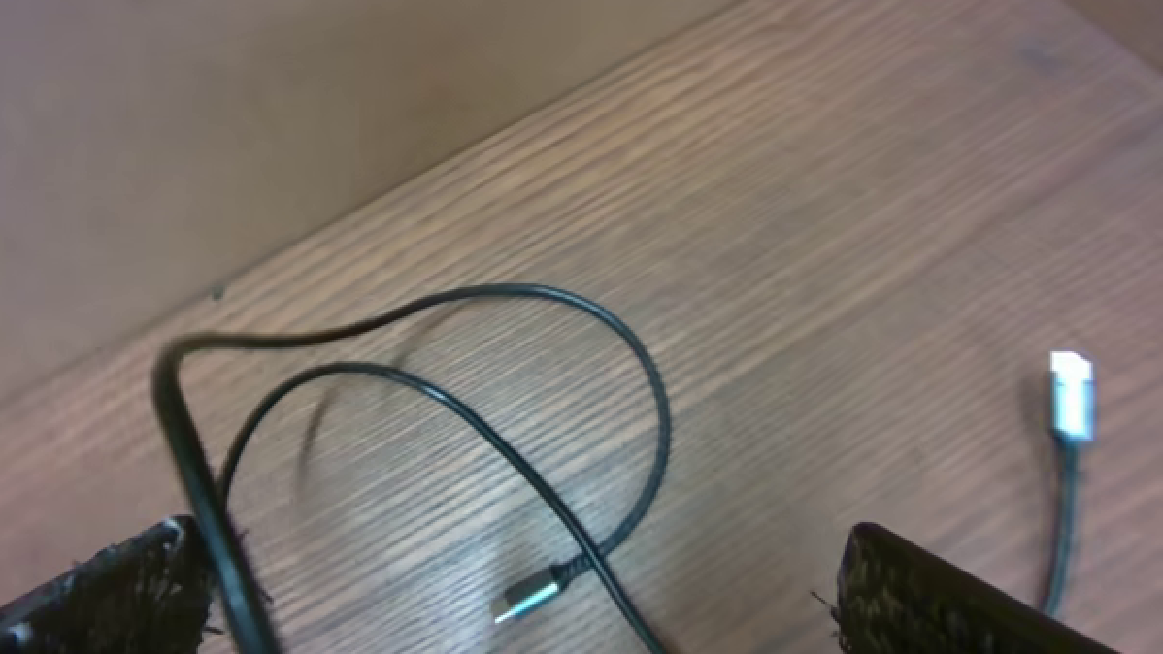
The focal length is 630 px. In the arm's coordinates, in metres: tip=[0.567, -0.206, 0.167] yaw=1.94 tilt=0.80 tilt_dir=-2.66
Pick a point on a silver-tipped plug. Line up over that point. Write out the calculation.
Silver-tipped plug: pixel (523, 598)
Where the gripper would land: (587, 556)
Gap right in the image ≈ -0.025 m
Gap up in the image ≈ -0.015 m
Image right, in the arm's axes = (cos(yaw), sin(yaw)) = (cos(1.94), sin(1.94)) = (-0.361, 0.933)
Image up, in the arm's axes = (-sin(yaw), cos(yaw)) = (-0.933, -0.361)
Move = gap right · image right + gap up · image up = -0.025 · (-0.361, 0.933) + (-0.015) · (-0.933, -0.361) = (0.023, -0.018) m
Target = tip + move = (0.567, -0.206) + (0.023, -0.018) = (0.590, -0.224) m
Length of the move = √(0.023² + (-0.018)²) = 0.029 m
Lined up before the move (within 0.02 m)? 0.029 ≥ 0.02, so no
